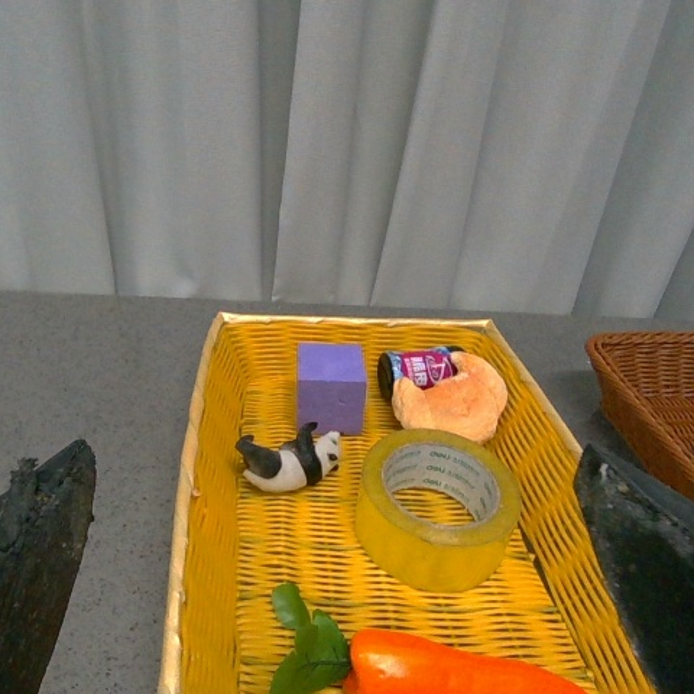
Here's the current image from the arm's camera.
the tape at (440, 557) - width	102 mm.
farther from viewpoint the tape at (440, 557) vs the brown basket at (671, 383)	The brown basket.
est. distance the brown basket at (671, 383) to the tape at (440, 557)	373 mm.
